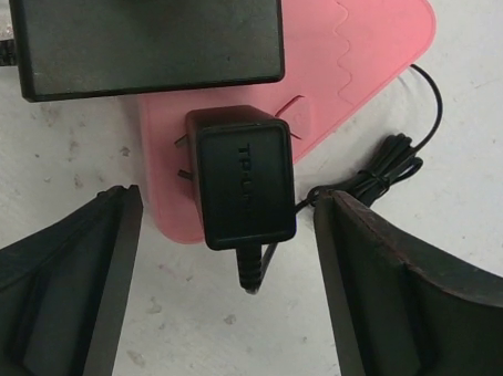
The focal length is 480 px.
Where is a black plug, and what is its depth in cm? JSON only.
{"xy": [237, 137], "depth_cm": 12.9}
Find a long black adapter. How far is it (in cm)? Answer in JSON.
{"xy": [152, 34], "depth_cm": 12.5}
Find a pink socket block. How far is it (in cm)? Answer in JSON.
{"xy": [358, 18], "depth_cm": 17.9}
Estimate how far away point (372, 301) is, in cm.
8.8
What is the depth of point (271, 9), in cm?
13.0
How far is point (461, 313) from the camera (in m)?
0.055
